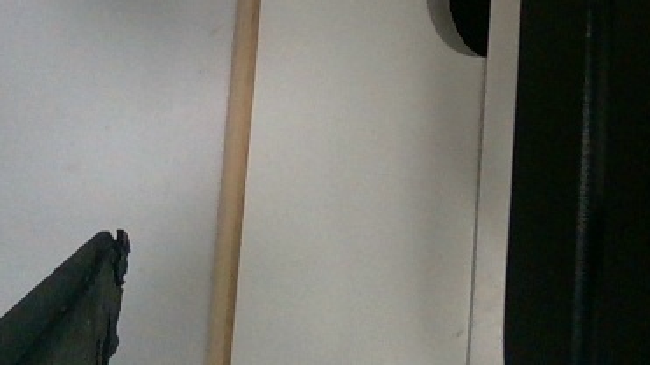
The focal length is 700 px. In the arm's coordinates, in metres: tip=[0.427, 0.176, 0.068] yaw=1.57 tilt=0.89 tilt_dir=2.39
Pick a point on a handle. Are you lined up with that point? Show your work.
Handle: at (621, 90)
Going straight down, the gripper lands at: (29, 174)
Gap right in the image ≈ 0.028 m
Gap up in the image ≈ 0.022 m
Image right, in the arm's axes = (cos(yaw), sin(yaw)) = (cos(1.57), sin(1.57)) = (0.001, 1.000)
Image up, in the arm's axes = (-sin(yaw), cos(yaw)) = (-1.000, 0.001)
Move = gap right · image right + gap up · image up = 0.028 · (0.001, 1.000) + 0.022 · (-1.000, 0.001) = (-0.022, 0.028) m
Target = tip + move = (0.427, 0.176) + (-0.022, 0.028) = (0.405, 0.204) m
Distance to move = √((-0.022)² + 0.028²) = 0.036 m
Lined up (within 0.02 m)? 0.036 ≥ 0.02, so no
